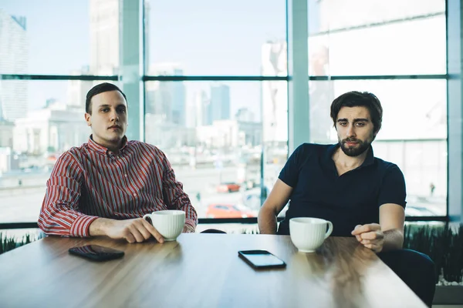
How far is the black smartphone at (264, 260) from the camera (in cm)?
101.2
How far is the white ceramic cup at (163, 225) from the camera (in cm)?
121.1
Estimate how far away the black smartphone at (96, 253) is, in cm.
105.6
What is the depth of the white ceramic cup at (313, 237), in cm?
109.3
